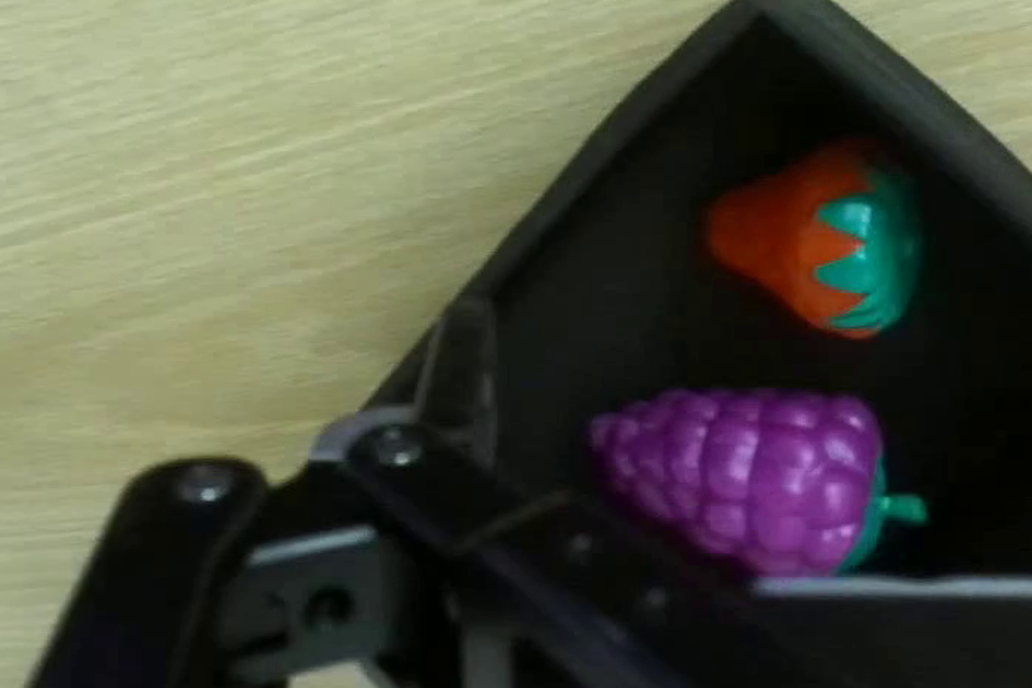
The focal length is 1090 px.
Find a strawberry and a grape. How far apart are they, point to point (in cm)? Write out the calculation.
Strawberry: pixel (807, 241), depth ≈ 24.7 cm
Grape: pixel (739, 477), depth ≈ 26.0 cm
Offset across the image ≈ 5.8 cm
Depth offset = 26.0 − 24.7 = 1.3 cm
Total distance = √(offset across the image² + depth offset²) = √(5.8² + 1.3²) = 5.9 cm
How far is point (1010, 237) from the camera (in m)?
0.270
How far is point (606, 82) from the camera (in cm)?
28.5
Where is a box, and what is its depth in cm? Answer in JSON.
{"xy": [932, 132], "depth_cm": 23.1}
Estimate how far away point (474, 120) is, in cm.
29.4
